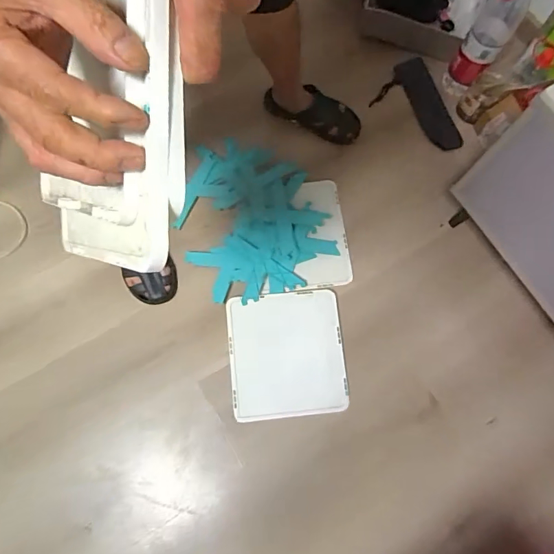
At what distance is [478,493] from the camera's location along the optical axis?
2.704ft

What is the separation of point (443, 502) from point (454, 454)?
0.312ft

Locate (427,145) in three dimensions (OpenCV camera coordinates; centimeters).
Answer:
(35.8, -31.3, 100.3)

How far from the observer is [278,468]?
917mm

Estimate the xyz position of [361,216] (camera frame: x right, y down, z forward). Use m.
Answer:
(0.195, -0.139, 0.974)

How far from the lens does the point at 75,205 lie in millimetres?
364

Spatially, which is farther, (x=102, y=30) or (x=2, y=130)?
(x=2, y=130)

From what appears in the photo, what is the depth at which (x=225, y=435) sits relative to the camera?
916 mm

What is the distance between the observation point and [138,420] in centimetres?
86.4

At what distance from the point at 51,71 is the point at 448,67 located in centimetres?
108.2

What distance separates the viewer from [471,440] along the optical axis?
85.0cm

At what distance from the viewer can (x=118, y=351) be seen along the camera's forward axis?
0.906 m

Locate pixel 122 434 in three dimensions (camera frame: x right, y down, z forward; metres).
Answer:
(-0.310, 0.316, 0.847)

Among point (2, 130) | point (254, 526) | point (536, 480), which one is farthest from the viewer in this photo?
point (2, 130)

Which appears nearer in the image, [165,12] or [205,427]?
[165,12]

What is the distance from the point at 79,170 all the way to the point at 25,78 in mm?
53

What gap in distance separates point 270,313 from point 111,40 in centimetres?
72.0

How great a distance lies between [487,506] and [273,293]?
0.590 metres

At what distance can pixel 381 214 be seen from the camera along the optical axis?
3.177ft

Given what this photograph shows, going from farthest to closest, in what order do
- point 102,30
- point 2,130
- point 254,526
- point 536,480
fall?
point 2,130 → point 254,526 → point 536,480 → point 102,30

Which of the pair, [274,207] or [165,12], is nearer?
[165,12]

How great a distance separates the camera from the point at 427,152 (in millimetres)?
994

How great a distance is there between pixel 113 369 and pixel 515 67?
1.191 meters
